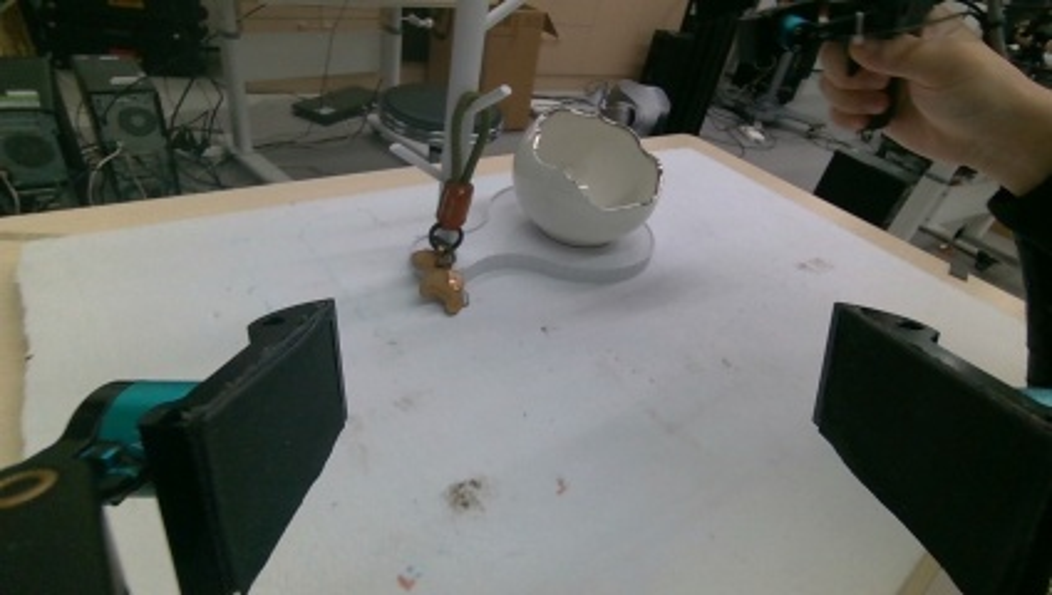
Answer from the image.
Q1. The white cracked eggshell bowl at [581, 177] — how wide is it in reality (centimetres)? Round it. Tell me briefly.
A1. Maybe 13 centimeters.

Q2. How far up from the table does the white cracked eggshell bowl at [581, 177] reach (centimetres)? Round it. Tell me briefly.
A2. I'd say 10 centimeters.

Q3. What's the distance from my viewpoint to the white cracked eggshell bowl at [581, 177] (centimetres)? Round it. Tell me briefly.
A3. Estimated at 53 centimeters.

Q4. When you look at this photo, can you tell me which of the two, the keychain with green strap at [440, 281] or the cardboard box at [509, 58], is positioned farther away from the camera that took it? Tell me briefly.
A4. The cardboard box, by depth.

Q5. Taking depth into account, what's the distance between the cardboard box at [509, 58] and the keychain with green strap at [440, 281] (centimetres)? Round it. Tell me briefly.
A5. approx 228 centimeters

